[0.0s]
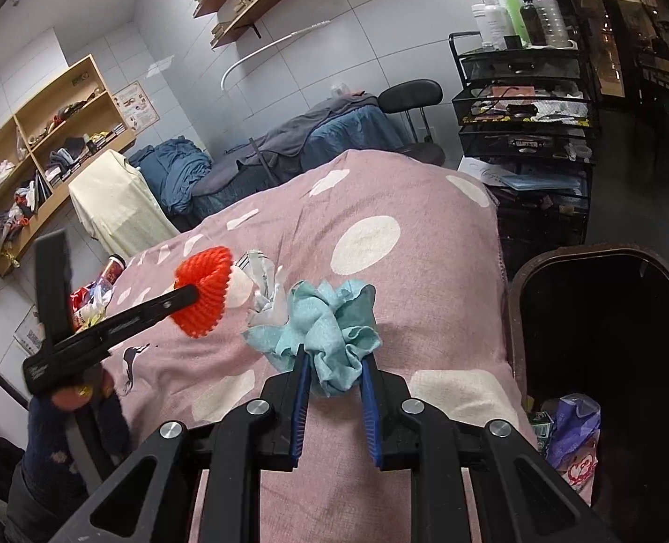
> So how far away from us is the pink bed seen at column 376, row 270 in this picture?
The depth at the pink bed seen at column 376, row 270 is 227mm.
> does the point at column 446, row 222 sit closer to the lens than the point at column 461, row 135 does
yes
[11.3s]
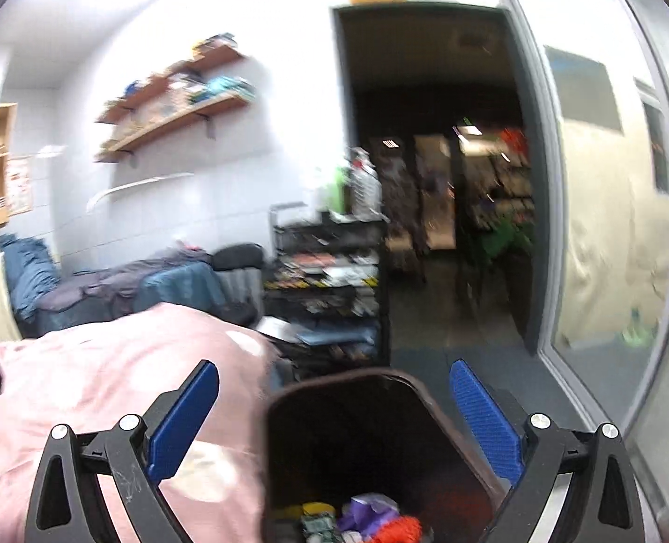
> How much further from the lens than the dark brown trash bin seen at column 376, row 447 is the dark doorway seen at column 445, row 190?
The depth gap between the dark brown trash bin seen at column 376, row 447 and the farther dark doorway seen at column 445, row 190 is 3124mm.
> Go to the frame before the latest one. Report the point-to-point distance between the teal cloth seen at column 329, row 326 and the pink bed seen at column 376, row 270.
Straight-line distance, the teal cloth seen at column 329, row 326 to the pink bed seen at column 376, row 270: 121mm.
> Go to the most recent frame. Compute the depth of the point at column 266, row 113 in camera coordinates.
The camera sees the point at column 266, row 113 at a depth of 1278mm.
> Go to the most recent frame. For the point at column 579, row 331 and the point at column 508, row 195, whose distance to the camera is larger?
Depth comparison of the point at column 579, row 331 and the point at column 508, row 195: the farther is the point at column 508, row 195.
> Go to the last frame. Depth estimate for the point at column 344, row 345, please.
Along the camera's viewing axis, the point at column 344, row 345 is 809mm out.
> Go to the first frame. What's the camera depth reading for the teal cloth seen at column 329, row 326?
The teal cloth seen at column 329, row 326 is at a depth of 113mm.
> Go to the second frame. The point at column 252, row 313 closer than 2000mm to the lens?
yes
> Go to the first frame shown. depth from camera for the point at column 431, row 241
The photo places the point at column 431, row 241 at a depth of 233mm.
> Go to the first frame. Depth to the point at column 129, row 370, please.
From the look of it, the point at column 129, row 370 is 283mm from the camera.
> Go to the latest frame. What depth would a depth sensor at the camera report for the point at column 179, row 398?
The point at column 179, row 398 is at a depth of 77mm.
